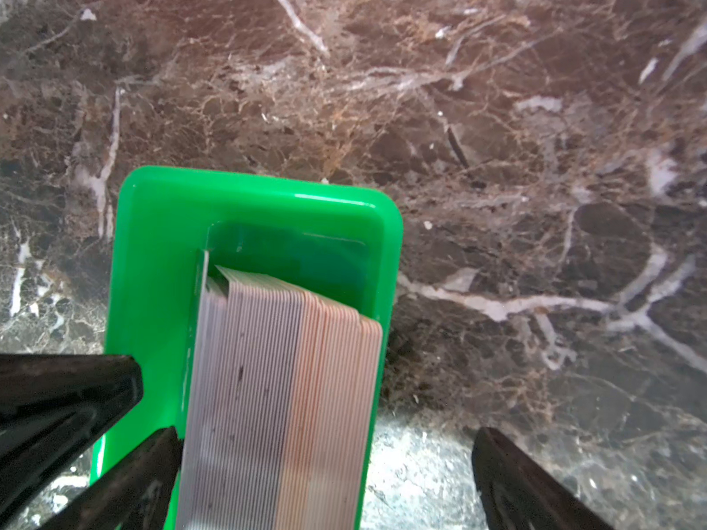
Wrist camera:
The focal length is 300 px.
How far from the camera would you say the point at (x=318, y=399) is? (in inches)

3.2in.

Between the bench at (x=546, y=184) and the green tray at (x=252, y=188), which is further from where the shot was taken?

The bench.

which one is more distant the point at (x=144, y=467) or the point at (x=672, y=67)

The point at (x=672, y=67).

